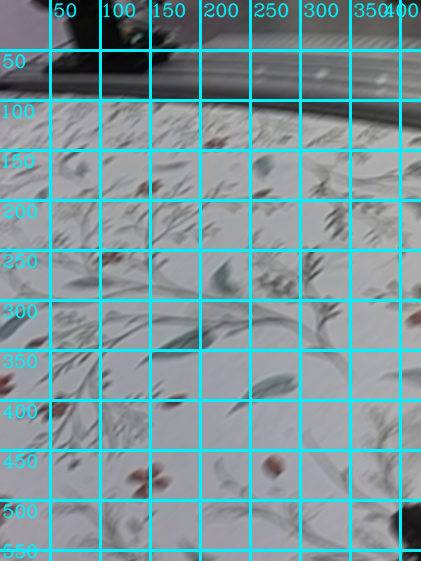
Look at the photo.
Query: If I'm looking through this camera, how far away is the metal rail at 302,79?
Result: Roughly 45.3 cm
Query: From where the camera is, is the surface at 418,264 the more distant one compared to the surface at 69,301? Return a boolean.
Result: False
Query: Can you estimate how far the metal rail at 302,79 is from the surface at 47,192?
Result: Roughly 22.4 cm
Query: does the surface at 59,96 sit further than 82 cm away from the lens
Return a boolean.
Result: False
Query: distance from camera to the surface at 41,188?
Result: Roughly 40.3 cm
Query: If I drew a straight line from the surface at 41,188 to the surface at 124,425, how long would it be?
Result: Roughly 24.3 cm
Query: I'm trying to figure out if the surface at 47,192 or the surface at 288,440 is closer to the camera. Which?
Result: The surface at 288,440
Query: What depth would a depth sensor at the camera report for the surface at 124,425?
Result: Roughly 21.1 cm
